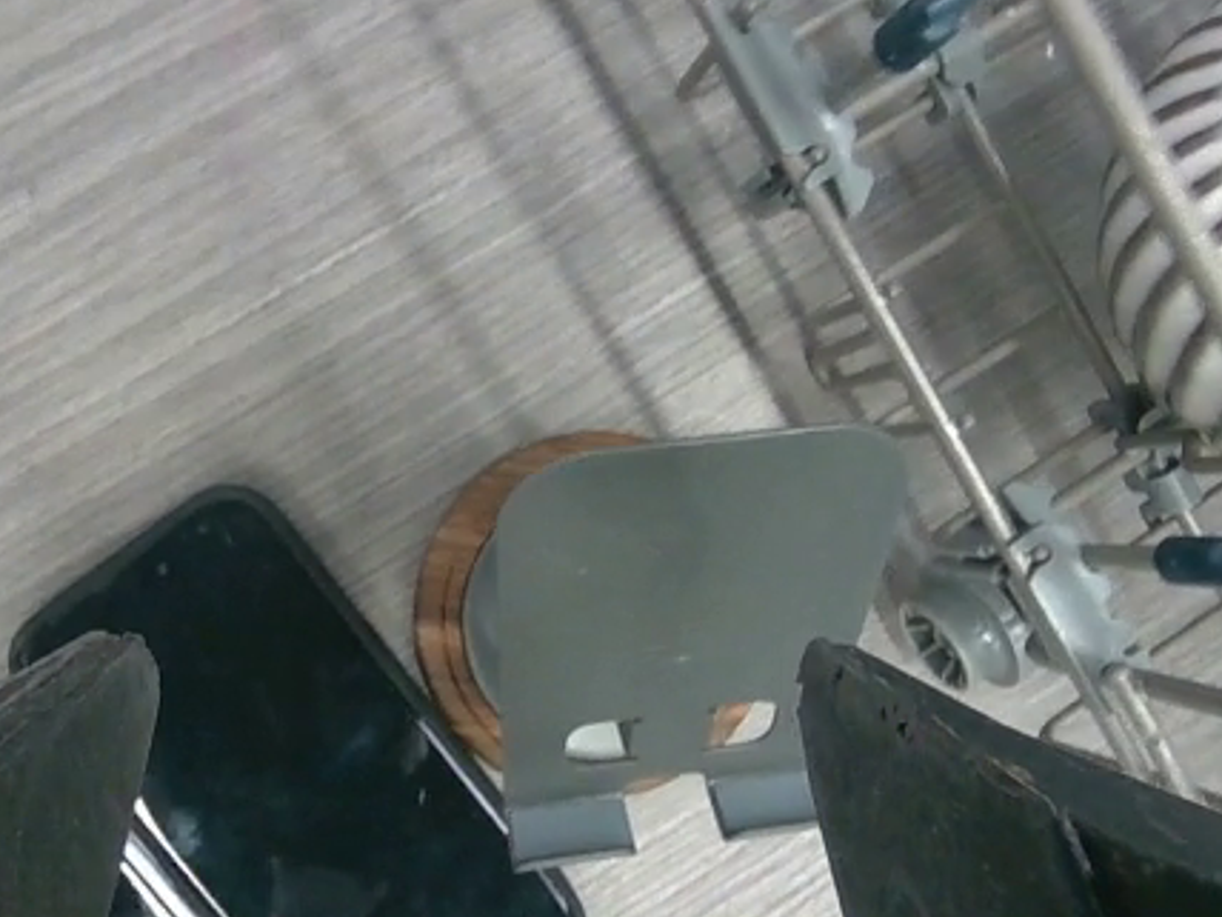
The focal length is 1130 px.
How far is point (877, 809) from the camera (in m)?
0.12
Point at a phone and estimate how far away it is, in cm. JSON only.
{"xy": [309, 798], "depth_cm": 27.4}
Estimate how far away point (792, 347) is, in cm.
29.3
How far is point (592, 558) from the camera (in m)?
0.18
